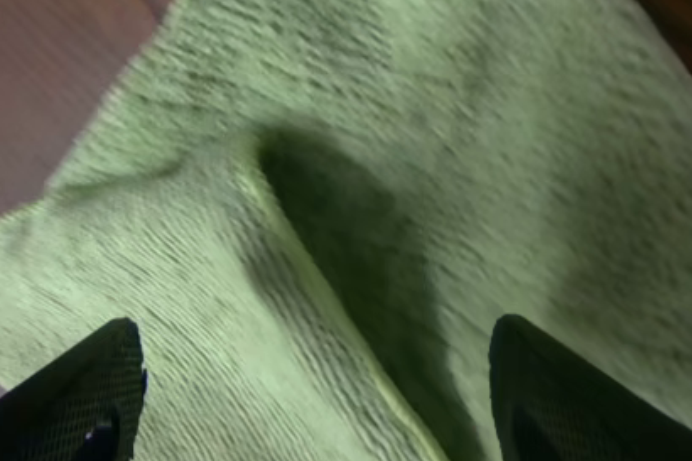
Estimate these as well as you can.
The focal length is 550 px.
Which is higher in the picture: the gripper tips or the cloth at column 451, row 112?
the cloth at column 451, row 112
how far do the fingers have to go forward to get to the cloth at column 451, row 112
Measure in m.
0.036
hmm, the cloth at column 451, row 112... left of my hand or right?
right
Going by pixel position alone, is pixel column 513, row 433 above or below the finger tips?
below
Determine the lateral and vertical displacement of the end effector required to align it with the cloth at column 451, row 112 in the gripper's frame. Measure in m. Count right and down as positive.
0.029, -0.033
